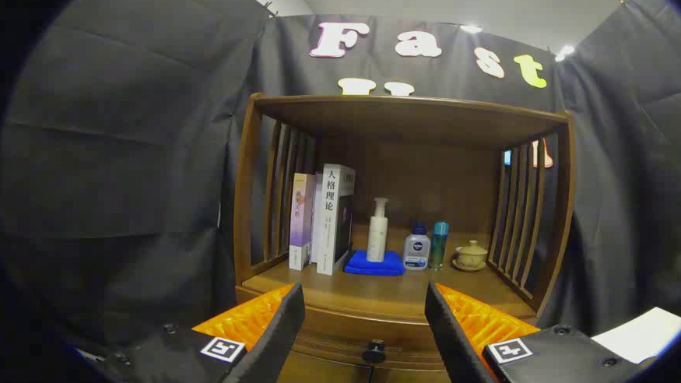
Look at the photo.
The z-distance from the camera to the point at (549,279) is 287 millimeters.
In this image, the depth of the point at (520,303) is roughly 342 millimeters.
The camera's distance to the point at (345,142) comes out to 742 millimeters.
